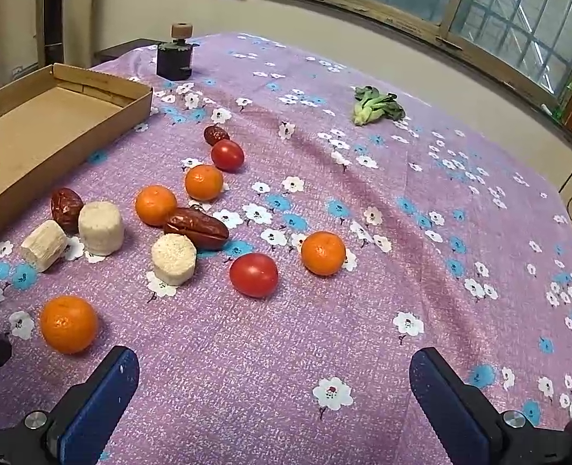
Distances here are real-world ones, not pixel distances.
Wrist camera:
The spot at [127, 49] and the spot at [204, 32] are 40.5cm apart.
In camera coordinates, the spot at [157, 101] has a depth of 39.5cm.
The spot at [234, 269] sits 21.8cm from the camera.
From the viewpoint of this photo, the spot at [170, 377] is 16.9cm away.
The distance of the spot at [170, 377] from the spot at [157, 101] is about 35.9cm.
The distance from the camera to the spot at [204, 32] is 142.8cm.
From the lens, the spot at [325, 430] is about 16.8cm away.
